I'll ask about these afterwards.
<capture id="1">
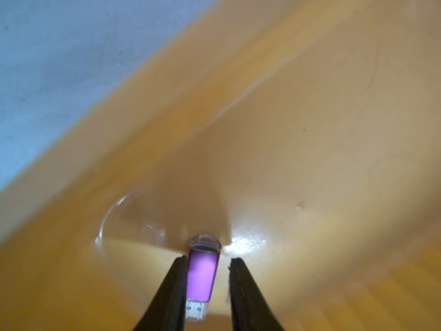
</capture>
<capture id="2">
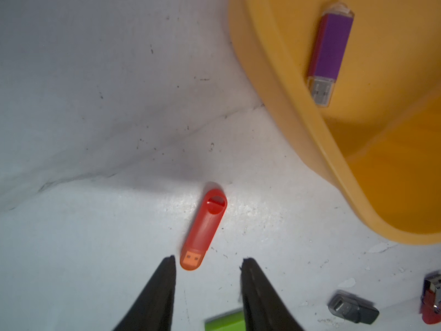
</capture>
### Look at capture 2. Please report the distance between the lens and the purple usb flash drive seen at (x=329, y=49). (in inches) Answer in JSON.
{"answer_in": 4.3}

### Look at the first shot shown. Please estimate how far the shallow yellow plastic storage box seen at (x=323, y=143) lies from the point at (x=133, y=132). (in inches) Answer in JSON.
{"answer_in": 3.7}

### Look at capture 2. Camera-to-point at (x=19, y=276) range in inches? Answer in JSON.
{"answer_in": 5.1}

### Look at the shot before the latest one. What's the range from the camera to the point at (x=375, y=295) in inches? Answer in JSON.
{"answer_in": 4.6}

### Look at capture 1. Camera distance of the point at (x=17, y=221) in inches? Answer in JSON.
{"answer_in": 3.6}

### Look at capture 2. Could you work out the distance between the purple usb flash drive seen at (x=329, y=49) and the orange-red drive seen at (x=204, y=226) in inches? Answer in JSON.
{"answer_in": 5.1}

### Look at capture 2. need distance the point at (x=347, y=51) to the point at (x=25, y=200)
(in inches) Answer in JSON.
{"answer_in": 8.8}

